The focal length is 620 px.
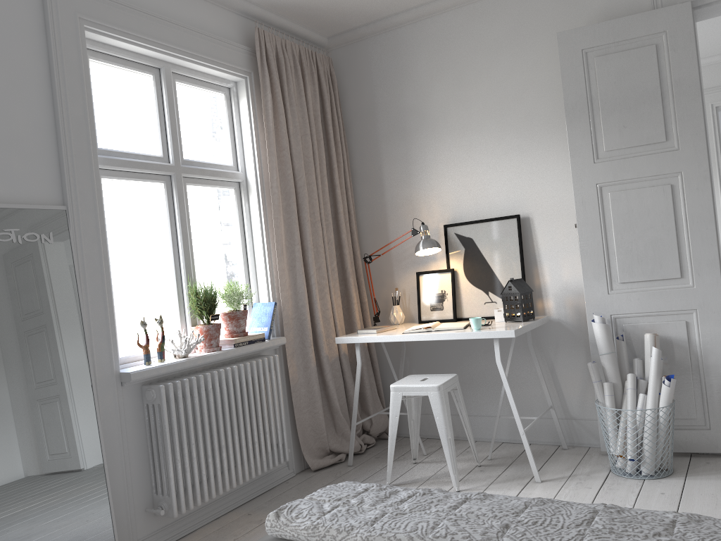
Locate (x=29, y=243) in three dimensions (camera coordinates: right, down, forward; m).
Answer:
(-1.29, -0.10, 2.44)

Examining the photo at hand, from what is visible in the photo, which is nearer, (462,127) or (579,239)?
(579,239)

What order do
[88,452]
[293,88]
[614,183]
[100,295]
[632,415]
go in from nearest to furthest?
[88,452]
[100,295]
[632,415]
[614,183]
[293,88]

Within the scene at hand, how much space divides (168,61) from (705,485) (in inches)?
132

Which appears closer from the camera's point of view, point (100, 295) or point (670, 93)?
point (100, 295)

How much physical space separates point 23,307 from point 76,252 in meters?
0.33

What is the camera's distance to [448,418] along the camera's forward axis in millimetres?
3200

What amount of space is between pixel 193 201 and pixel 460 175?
1656mm

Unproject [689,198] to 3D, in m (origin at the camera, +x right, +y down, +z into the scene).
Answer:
(1.70, -0.36, 3.23)

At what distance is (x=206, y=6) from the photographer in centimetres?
345

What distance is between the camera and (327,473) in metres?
3.65

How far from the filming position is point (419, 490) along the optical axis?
1547 millimetres

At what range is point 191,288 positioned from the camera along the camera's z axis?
10.4ft

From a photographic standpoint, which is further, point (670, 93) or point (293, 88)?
point (293, 88)

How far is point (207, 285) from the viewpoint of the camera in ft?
10.7

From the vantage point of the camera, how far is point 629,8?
3402 mm

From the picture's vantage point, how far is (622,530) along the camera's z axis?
1176mm

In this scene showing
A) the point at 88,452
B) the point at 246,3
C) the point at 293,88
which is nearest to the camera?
the point at 88,452

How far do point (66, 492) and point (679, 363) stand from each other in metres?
2.96

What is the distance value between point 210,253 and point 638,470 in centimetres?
251

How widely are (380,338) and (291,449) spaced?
86 cm

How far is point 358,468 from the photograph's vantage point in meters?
3.67

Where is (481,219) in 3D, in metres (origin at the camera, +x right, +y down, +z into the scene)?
(0.75, -0.31, 3.90)
